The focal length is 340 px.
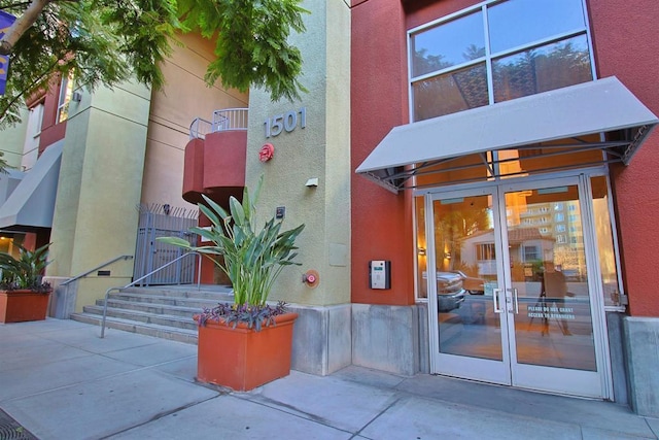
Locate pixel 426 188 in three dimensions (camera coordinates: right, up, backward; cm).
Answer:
(155, 51, -545)

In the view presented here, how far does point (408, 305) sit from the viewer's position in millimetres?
5184

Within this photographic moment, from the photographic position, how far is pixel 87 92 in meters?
10.1

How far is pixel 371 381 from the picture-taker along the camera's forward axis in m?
4.69

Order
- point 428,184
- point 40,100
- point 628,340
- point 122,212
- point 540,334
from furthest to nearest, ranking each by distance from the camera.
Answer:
1. point 40,100
2. point 122,212
3. point 428,184
4. point 540,334
5. point 628,340

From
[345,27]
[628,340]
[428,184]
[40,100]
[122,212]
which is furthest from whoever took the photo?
[40,100]

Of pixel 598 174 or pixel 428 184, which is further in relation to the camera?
pixel 428 184

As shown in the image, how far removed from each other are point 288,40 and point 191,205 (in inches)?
318

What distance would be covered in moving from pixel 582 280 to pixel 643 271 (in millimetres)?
606

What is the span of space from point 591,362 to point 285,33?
560 cm

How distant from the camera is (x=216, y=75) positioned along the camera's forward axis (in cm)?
485

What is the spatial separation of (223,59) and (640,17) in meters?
5.24

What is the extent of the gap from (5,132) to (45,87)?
1040cm

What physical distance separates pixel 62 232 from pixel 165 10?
8.02 meters

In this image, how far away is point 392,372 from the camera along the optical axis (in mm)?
5051

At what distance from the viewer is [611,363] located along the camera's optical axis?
401 centimetres

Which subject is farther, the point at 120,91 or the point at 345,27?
the point at 120,91

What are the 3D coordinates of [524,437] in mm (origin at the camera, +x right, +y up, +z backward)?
(1801, -2005, -3158)

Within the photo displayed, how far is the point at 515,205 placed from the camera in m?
4.83

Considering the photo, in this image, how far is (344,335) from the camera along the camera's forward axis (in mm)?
5355

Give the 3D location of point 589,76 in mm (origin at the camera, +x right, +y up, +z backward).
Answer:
(3443, 1895, -4531)

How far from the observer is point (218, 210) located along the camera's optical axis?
4797 millimetres
